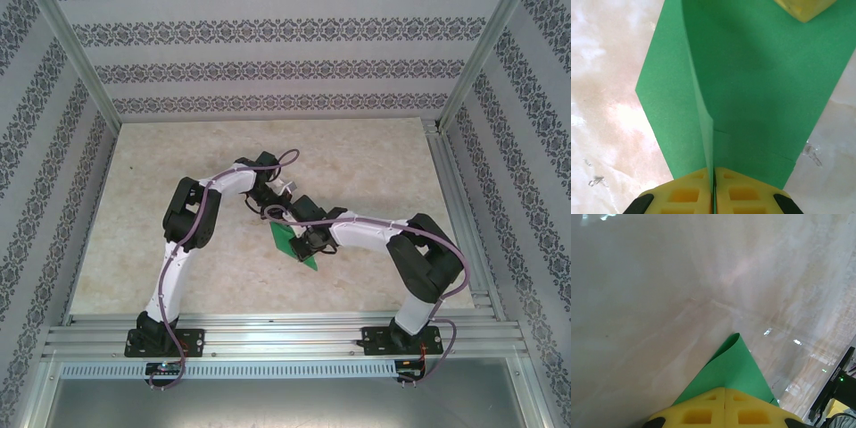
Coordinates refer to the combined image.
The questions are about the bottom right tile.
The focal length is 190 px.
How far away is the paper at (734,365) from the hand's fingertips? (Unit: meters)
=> roughly 0.02 m
